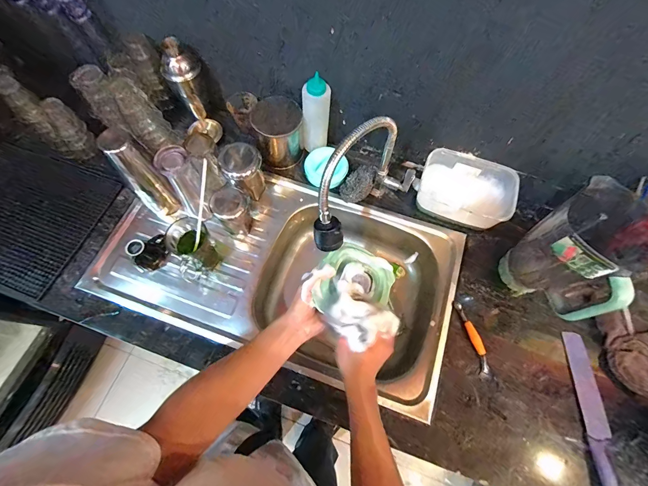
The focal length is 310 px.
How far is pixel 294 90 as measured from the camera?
69.0cm

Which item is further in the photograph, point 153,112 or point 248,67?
point 248,67

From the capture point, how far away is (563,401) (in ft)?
1.948

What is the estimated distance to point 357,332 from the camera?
46.3 centimetres

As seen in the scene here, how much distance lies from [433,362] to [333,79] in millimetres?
604

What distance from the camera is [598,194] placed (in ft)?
1.640

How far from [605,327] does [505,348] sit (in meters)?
0.206

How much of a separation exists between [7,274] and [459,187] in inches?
40.40

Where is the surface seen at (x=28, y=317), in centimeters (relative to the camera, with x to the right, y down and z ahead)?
(-97.8, 24.7, 102.7)

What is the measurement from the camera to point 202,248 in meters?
0.608

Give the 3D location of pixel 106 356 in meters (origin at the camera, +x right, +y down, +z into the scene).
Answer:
(-0.946, 0.491, 1.346)

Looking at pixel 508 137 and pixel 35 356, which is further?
pixel 35 356

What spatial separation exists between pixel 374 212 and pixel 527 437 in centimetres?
51.9

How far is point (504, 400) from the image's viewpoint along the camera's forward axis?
58.5 cm

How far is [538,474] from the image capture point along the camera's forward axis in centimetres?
54.2

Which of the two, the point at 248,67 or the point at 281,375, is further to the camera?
the point at 248,67

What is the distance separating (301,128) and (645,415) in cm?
88.5

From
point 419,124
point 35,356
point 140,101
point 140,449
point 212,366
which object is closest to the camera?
point 140,449

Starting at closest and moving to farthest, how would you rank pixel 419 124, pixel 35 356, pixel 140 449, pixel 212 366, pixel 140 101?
pixel 140 449
pixel 212 366
pixel 140 101
pixel 419 124
pixel 35 356

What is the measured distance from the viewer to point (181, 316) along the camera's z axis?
0.645m

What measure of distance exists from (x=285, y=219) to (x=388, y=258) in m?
0.298

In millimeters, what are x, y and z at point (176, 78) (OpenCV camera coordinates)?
(-327, -363, 685)

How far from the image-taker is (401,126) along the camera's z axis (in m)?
0.688
